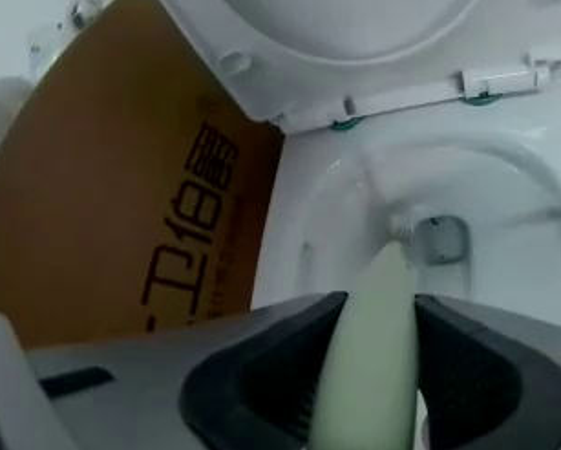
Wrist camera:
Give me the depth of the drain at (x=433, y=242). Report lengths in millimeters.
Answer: ~399 millimeters
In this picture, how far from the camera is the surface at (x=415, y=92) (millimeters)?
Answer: ~237 millimeters
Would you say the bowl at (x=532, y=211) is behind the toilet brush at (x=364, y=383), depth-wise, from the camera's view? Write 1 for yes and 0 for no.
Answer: 1
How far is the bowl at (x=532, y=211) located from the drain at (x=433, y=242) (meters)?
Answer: ~0.197 meters
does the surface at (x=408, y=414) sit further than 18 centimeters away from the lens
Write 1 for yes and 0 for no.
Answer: 0
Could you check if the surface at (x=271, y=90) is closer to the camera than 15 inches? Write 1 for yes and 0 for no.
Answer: 1
